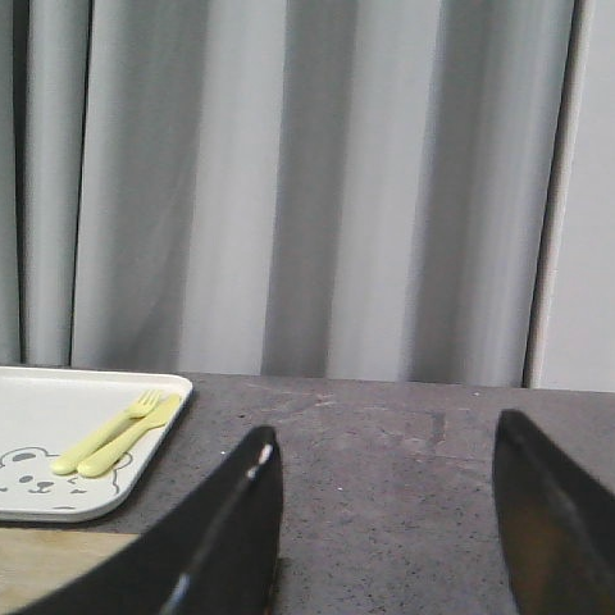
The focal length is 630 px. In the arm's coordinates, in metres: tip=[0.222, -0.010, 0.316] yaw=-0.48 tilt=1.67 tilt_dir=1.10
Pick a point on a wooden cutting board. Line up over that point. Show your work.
Wooden cutting board: pixel (21, 564)
Going straight down, the gripper lands: below the image
Error right in the image ≈ -0.215 m
Error up in the image ≈ 0.222 m
Image right, in the arm's axes = (cos(yaw), sin(yaw)) = (cos(-0.48), sin(-0.48)) = (0.887, -0.462)
Image up, in the arm's axes = (-sin(yaw), cos(yaw)) = (0.462, 0.887)
Move = error right · image right + error up · image up = -0.215 · (0.887, -0.462) + 0.222 · (0.462, 0.887) = (-0.088, 0.296) m
New position = tip + move = (0.222, -0.010) + (-0.088, 0.296) = (0.134, 0.286) m
Distance to move = √((-0.088)² + 0.296²) = 0.309 m
Lined up to begin with (within 0.02 m)? 0.309 ≥ 0.02, so no
